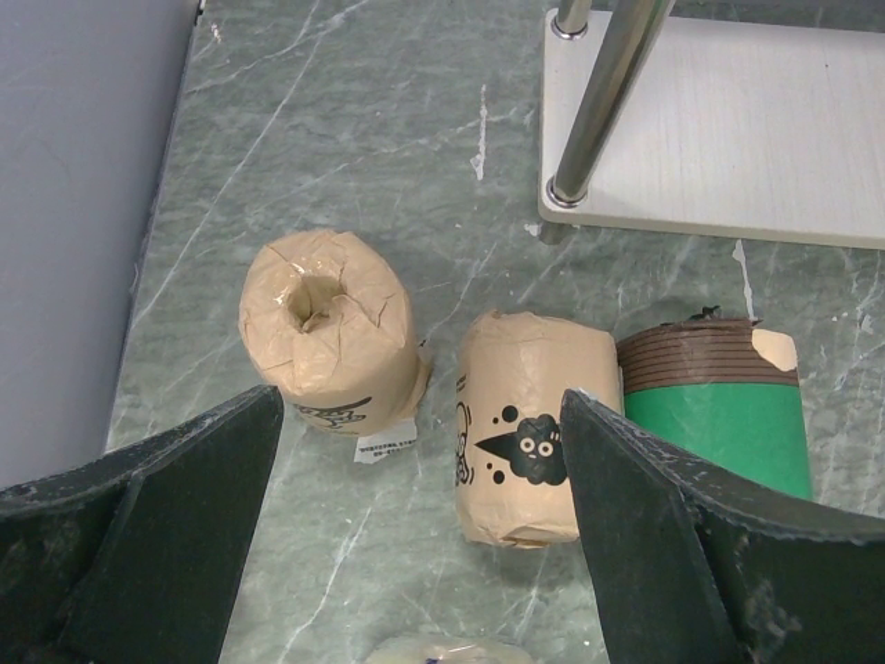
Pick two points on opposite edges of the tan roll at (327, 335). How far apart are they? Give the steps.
True size: about 9.5 cm
Edge pixels: (250, 357), (410, 312)
Apparent size = sqrt((410 - 250)^2 + (357 - 312)^2) = 166 px
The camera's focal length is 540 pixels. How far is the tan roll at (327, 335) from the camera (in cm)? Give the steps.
Distance from the camera = focal length * true size / apparent size = 540 * 9.5 / 166 = 30.9 cm
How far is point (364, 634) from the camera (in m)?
0.366
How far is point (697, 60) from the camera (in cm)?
44.1
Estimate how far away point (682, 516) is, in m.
0.084
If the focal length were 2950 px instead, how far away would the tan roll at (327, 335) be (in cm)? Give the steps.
Distance from the camera = focal length * true size / apparent size = 2950 * 9.5 / 166 = 168.8 cm
